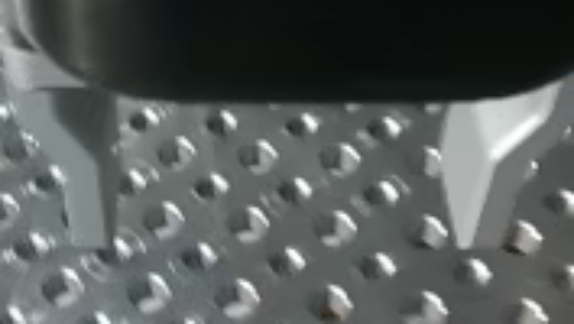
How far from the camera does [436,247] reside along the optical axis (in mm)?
223

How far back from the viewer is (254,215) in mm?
230

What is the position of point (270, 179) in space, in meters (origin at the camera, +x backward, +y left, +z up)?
(-0.235, 0.004, -0.004)

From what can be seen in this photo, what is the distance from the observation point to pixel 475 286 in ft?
0.71

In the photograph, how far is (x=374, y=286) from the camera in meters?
0.22

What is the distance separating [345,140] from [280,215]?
0.03 m

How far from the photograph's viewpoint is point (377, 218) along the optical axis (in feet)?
0.75

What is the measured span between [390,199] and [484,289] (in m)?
0.03

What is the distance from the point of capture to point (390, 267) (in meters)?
0.22

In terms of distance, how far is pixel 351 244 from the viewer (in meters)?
0.22

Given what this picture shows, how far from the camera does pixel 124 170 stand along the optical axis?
23.9 cm

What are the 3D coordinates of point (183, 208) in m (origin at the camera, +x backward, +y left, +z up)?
(-0.232, 0.025, -0.011)

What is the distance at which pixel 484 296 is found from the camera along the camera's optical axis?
0.21 metres

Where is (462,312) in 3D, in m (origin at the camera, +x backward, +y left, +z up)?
(-0.213, -0.037, -0.032)
